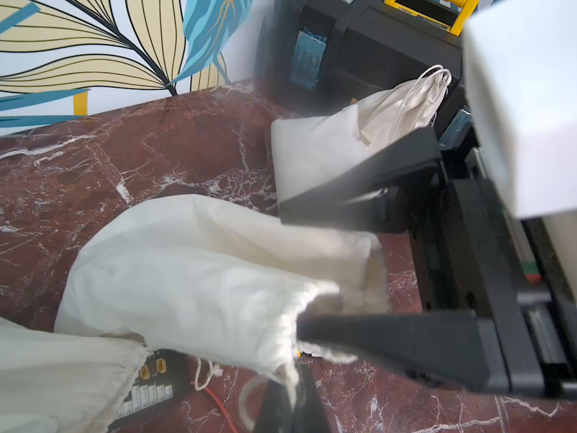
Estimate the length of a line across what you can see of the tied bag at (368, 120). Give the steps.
Actual size ≈ 24.2 cm
Edge pixels: (273, 163), (444, 87)
Size in pixels = √((444 − 273)² + (163 − 87)²) = 187 px
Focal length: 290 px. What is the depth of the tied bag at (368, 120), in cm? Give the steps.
Depth = focal length × actual size ÷ size in pixels = 290 × 24.2 ÷ 187 = 37.5 cm
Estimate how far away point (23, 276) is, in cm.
31.7
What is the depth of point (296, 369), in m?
0.09
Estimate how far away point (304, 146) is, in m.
0.39
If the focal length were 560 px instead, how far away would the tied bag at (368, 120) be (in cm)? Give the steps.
Depth = focal length × actual size ÷ size in pixels = 560 × 24.2 ÷ 187 = 72.5 cm
